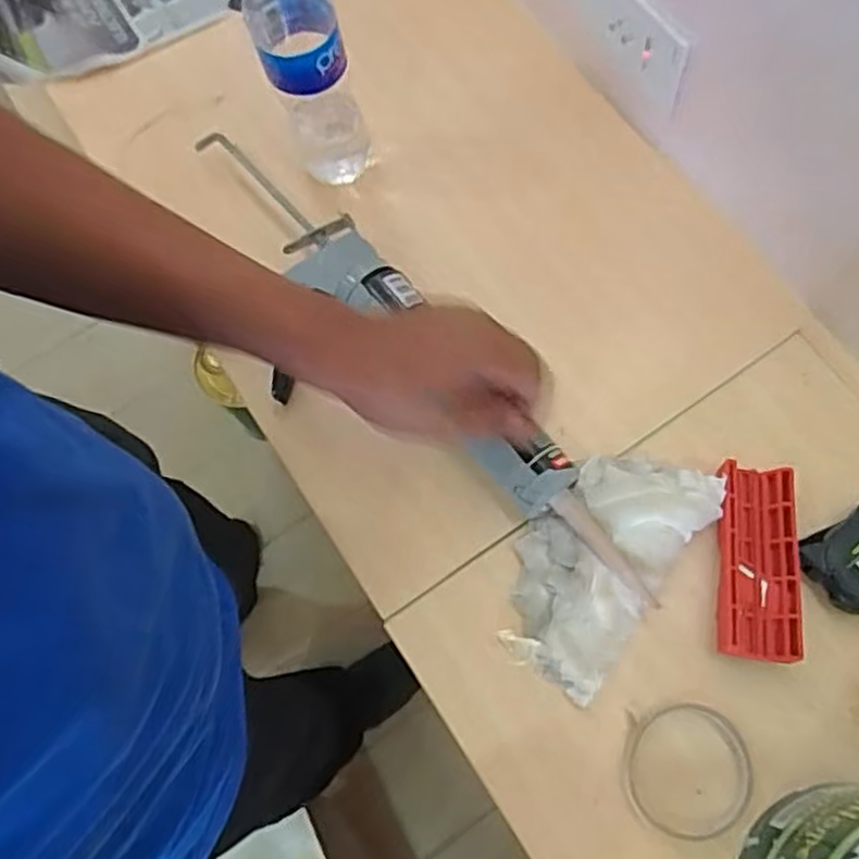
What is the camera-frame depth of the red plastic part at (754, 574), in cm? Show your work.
Opposite edges: (760, 470), (759, 660)
Actual size across the line of sight ≈ 13.8 cm
Size in pixels = √((760 − 759)² + (660 − 470)²) = 190 px
Focal length ≈ 770 px
Depth = focal length × actual size / size in pixels = 770 × 13.8 / 190 = 55.9 cm
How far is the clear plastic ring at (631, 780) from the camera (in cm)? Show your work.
Opposite edges: (690, 701), (690, 842)
Actual size across the line of sight ≈ 9.5 cm
Size in pixels = 842 − 701 = 141 px
Depth = focal length × actual size / size in pixels = 770 × 9.5 / 141 = 51.9 cm
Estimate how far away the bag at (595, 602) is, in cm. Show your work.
Opposite edges: (697, 469), (551, 682)
Actual size across the line of sight ≈ 18.7 cm
Size in pixels = √((697 − 551)² + (682 − 469)²) = 258 px
Depth = focal length × actual size / size in pixels = 770 × 18.7 / 258 = 55.8 cm
